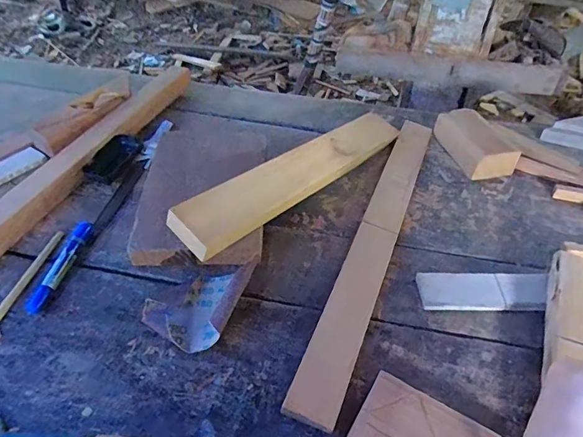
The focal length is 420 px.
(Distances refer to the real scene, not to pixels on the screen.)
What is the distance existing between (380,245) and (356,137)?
20.6 cm

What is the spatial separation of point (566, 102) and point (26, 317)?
2701 millimetres

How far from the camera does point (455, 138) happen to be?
721mm

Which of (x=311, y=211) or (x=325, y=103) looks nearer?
(x=311, y=211)

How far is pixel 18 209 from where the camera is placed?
1.935 feet

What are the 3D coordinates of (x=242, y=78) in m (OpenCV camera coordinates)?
(-0.299, -0.847, 2.550)

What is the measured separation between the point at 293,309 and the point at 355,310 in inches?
2.96

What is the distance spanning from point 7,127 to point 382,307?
2.451 feet

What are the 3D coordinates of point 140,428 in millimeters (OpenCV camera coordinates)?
(-144, 200, 401)

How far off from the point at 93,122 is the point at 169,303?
1.376 ft

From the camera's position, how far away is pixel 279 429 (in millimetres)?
402

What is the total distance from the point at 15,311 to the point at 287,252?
1.086 feet

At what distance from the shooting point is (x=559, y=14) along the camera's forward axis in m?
1.113

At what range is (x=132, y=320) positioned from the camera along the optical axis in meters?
0.482

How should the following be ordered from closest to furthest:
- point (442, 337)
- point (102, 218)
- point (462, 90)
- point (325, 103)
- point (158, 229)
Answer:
point (442, 337) < point (158, 229) < point (102, 218) < point (325, 103) < point (462, 90)

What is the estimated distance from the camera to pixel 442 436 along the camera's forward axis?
379mm

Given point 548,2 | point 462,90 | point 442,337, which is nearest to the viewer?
point 442,337

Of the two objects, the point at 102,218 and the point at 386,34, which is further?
the point at 386,34

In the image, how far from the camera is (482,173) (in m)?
0.673

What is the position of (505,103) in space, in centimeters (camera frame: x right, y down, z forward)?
(115.1, -62.0, 226.9)

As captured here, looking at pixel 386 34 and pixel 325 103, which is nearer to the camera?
pixel 325 103

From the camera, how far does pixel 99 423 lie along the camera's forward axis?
1.337 ft

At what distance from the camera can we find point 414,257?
555 mm
